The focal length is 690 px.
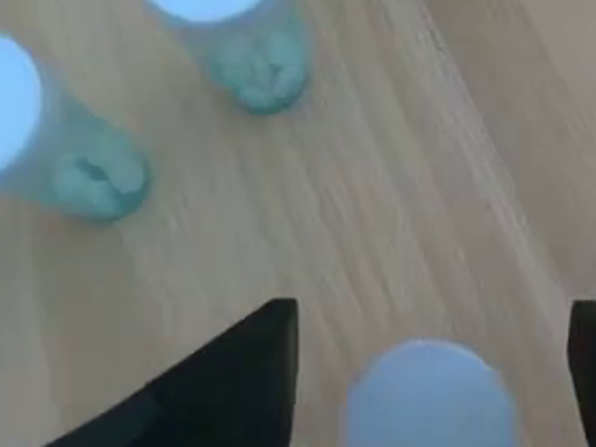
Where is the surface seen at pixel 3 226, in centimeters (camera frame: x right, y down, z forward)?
(-7.3, 0.1, 18.3)

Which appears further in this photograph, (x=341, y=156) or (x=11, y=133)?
(x=341, y=156)

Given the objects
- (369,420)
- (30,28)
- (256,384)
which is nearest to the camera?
(256,384)

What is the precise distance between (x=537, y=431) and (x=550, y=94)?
0.109 metres

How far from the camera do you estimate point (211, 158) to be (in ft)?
0.586

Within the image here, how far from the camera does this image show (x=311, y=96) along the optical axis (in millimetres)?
177

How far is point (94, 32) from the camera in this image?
187mm

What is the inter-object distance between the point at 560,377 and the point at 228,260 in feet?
0.282

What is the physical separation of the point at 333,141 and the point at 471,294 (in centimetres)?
5.1

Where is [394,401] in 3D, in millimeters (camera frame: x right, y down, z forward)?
(15, 27, 104)

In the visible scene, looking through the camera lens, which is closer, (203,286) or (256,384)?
(256,384)

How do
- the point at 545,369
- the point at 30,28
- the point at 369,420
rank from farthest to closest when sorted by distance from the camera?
the point at 30,28 > the point at 545,369 > the point at 369,420

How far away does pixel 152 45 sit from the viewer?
7.27 inches

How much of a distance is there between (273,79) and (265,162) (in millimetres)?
21

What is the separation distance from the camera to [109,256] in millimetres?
179

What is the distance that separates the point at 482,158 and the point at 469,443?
0.087 m

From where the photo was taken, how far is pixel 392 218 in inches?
6.72

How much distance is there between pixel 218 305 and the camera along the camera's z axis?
17.4 centimetres

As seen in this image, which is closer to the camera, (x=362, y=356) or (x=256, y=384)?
(x=256, y=384)

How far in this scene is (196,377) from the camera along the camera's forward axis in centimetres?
7.8

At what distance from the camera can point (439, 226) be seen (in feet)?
0.555

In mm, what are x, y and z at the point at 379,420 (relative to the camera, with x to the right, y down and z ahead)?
(13, 30, 104)

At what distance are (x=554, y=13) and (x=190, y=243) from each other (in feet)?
0.455
